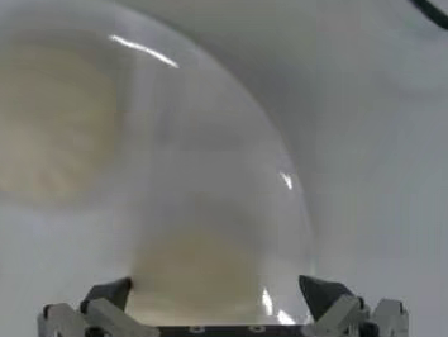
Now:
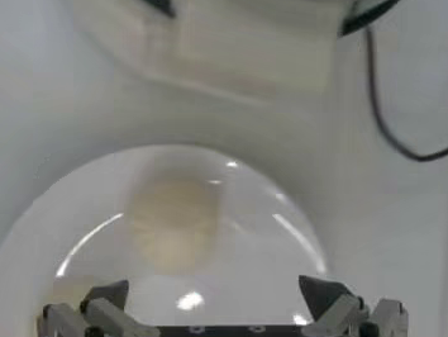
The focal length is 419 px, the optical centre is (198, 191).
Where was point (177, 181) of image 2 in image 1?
[56, 57]
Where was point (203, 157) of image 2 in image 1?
[98, 16]
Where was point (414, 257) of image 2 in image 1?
[437, 195]
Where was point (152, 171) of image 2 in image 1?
[9, 36]
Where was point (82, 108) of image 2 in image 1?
out of view
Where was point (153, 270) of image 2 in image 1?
[22, 203]
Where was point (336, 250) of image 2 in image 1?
[320, 180]
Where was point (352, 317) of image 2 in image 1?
on the gripper
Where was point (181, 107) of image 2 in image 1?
out of view
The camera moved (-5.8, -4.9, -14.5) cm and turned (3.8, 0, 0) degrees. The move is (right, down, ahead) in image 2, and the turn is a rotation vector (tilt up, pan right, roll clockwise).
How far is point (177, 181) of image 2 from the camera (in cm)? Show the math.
In image 1: (56, 57)
Lens distortion: small
With the camera's turn undone = (56, 57) rotated by (-3.8, 0, 0) degrees = (59, 87)
Shift in x = 59 - 177 = -118 px
Pixels from centre = 59 - 198 = -139 px
Depth = (focal length * move right - pixels from centre * move ahead) / shift = (419 * (-5.8) - (-139) * (-14.5)) / (-118) = (-2430.2 - 2015.5) / (-118) = -4445.7 / (-118) = 37.7 cm
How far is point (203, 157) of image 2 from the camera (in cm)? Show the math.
In image 1: (98, 16)
Lens distortion: small
With the camera's turn undone = (98, 16) rotated by (-3.8, 0, 0) degrees = (100, 48)
Shift in y = 48 - 157 = -109 px
Pixels from centre = 48 - 191 = -143 px
Depth = (focal length * move down - pixels from centre * move ahead) / shift = (419 * (-4.9) - (-143) * (-14.5)) / (-109) = (-2053.1 - 2073.5) / (-109) = -4126.6 / (-109) = 37.9 cm
